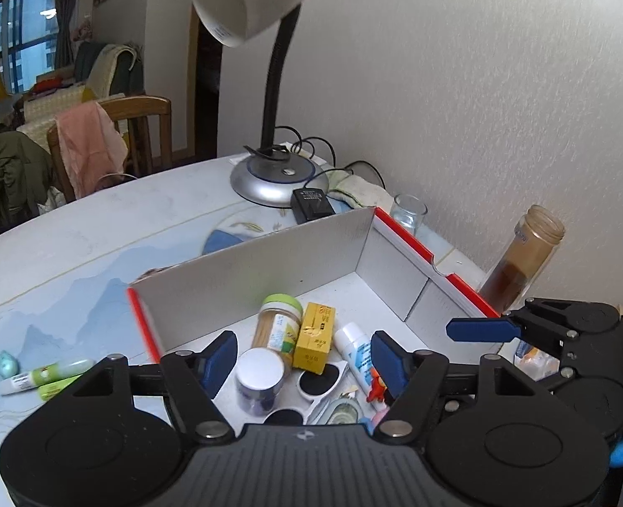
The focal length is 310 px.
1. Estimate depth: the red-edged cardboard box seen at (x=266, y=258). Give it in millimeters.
Approx. 306 mm.
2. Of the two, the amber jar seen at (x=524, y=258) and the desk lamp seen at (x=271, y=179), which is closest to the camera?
The amber jar.
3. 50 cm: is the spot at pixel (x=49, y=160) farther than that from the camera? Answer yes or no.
Yes.
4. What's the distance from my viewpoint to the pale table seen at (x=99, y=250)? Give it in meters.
Approx. 0.379 m.
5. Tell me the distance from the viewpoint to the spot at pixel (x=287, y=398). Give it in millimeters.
Approx. 280 mm.
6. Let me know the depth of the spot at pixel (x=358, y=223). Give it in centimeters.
Approx. 36.3 cm.
